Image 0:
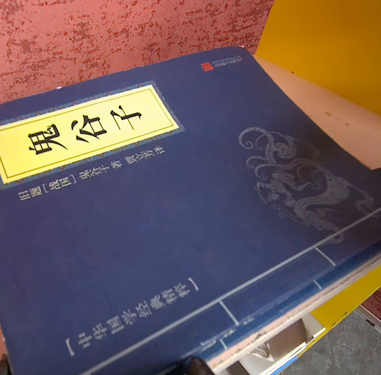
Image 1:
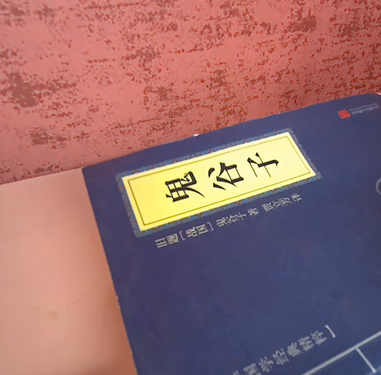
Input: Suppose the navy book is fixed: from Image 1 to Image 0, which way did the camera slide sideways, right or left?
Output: right
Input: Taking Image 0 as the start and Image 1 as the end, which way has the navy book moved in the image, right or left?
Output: right
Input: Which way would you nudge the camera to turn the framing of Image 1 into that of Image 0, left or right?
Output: right
